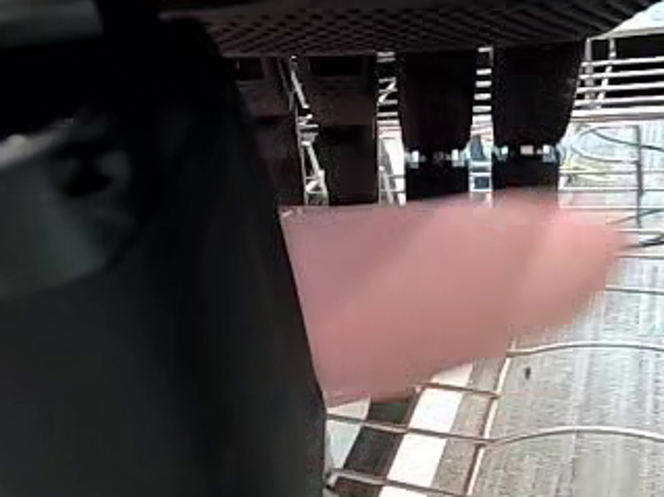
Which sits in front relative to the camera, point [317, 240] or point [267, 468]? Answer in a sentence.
Depth-wise, of point [317, 240] and point [267, 468], the nearer is point [267, 468].
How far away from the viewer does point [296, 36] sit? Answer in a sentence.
The depth at point [296, 36] is 3.1 in.
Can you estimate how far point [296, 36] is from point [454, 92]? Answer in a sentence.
Measured point to point, point [454, 92] and point [296, 36] are 1.8 in apart.
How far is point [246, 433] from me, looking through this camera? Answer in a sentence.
The range from the camera to point [246, 433] is 2.4 in.
